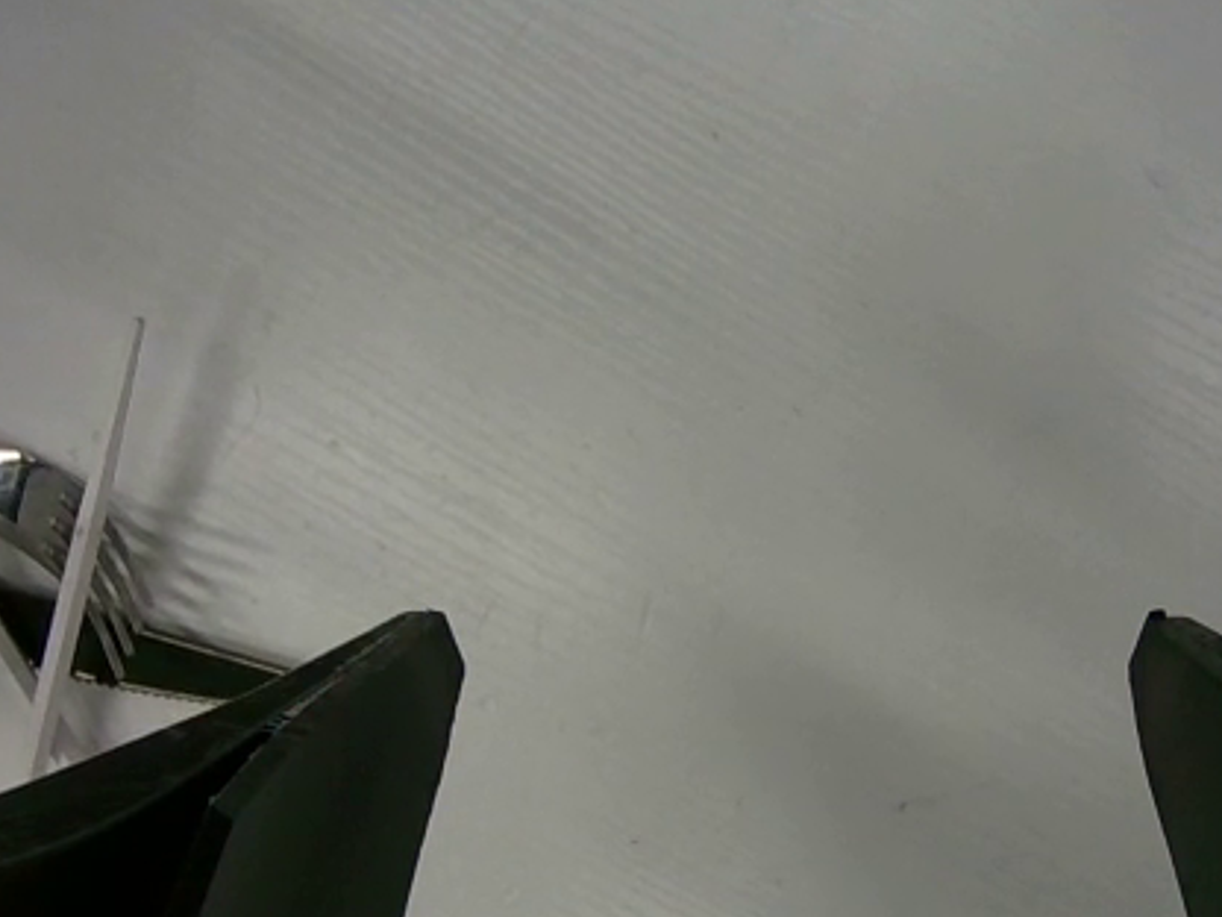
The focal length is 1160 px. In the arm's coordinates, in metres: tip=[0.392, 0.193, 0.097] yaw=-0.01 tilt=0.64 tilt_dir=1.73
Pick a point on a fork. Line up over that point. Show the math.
Fork: at (10, 489)
Going straight down, the gripper lands at: (851, 477)
Error right in the picture ≈ -0.197 m
Error up in the picture ≈ -0.006 m
Picture right, in the arm's axes = (cos(yaw), sin(yaw)) = (cos(-0.01), sin(-0.01)) = (1.000, -0.010)
Picture up, in the arm's axes = (-sin(yaw), cos(yaw)) = (0.010, 1.000)
Move = error right · picture right + error up · picture up = -0.197 · (1.000, -0.010) + (-0.006) · (0.010, 1.000) = (-0.197, -0.004) m
New position = tip + move = (0.392, 0.193) + (-0.197, -0.004) = (0.195, 0.189) m
Length of the move = √((-0.197)² + (-0.004)²) = 0.197 m
Lined up already (within 0.02 m)? 0.197 ≥ 0.02, so no
